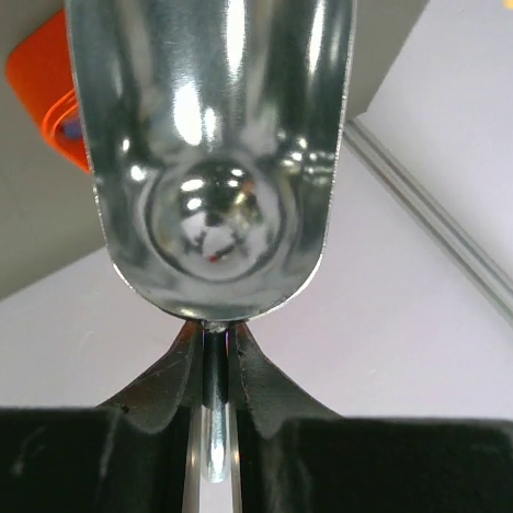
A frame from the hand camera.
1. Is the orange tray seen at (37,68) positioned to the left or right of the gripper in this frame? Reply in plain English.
left
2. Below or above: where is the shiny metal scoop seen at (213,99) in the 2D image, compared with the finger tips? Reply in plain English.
In the 2D image, the shiny metal scoop seen at (213,99) is above the finger tips.
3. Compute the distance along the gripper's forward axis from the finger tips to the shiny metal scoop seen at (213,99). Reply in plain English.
Estimated 15mm.
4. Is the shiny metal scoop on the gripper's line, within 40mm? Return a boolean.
false
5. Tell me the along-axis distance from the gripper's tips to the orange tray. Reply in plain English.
Approx. 171mm.
